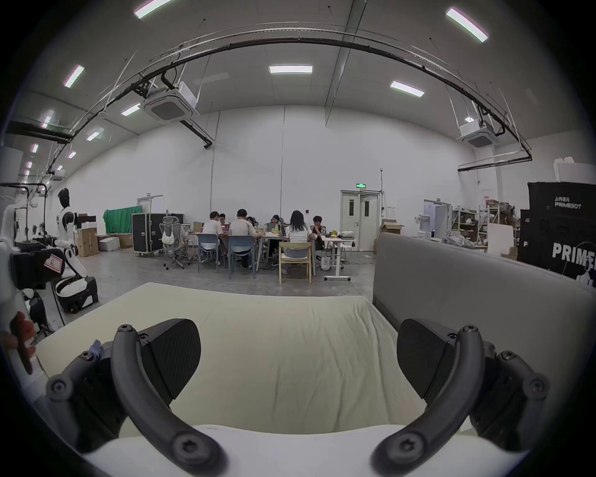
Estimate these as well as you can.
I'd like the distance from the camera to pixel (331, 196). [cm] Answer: 599.1 cm
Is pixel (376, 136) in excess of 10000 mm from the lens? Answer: no
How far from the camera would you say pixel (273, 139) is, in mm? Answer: 5704 mm
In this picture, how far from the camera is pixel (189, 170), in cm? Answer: 574.6 cm
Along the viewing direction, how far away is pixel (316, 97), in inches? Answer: 199.1 in
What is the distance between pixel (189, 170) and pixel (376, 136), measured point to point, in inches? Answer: 291.2 in
